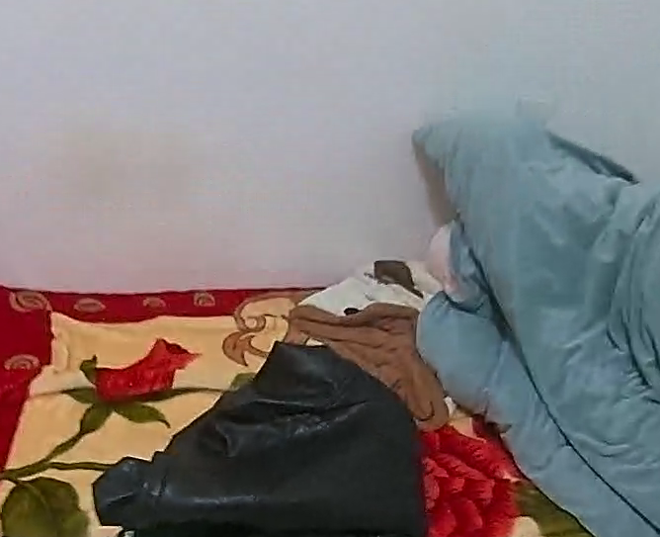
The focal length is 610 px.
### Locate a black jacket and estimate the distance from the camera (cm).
[274, 456], 59cm

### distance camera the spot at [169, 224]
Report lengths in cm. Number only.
109

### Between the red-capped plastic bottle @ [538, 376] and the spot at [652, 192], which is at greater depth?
not in view

